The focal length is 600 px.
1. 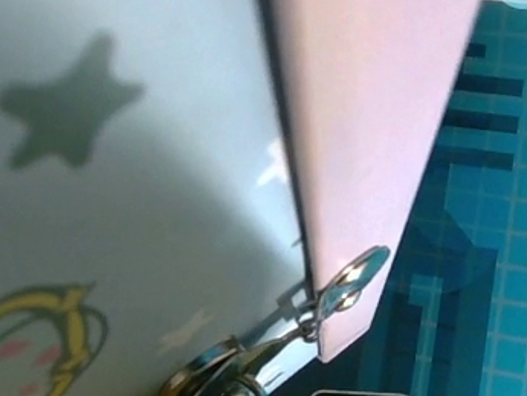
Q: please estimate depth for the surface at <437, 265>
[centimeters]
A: 65.7
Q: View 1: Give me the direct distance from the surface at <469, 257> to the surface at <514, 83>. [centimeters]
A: 20.4
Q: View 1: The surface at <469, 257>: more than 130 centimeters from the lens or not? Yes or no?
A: No
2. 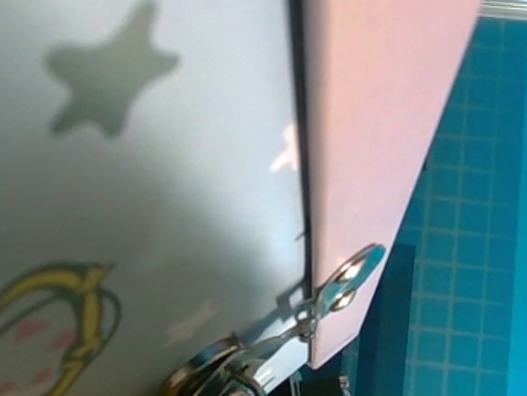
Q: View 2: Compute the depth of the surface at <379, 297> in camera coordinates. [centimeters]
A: 67.1
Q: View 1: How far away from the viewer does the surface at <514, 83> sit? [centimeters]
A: 68.6
